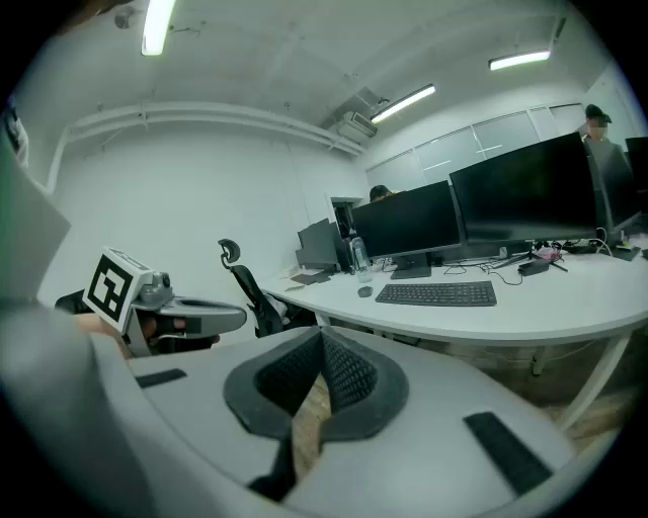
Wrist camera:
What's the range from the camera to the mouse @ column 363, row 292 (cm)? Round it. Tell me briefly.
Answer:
66cm or so.
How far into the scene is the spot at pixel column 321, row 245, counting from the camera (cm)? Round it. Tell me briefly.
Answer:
Roughly 118cm from the viewpoint.
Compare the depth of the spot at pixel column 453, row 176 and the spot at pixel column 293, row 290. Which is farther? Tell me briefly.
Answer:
The spot at pixel column 293, row 290 is further away.
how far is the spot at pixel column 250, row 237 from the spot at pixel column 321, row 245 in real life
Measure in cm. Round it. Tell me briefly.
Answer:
Just about 104cm.
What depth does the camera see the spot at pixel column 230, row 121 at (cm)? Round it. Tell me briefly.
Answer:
Approximately 141cm.
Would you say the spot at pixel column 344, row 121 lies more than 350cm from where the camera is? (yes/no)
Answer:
No
